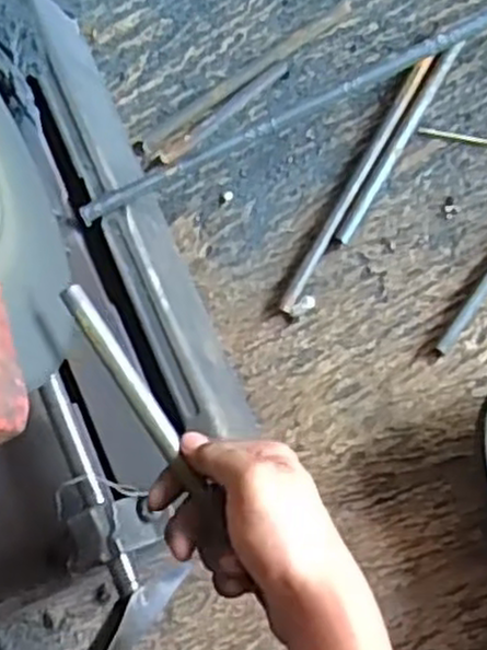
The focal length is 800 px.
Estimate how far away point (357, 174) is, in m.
0.61
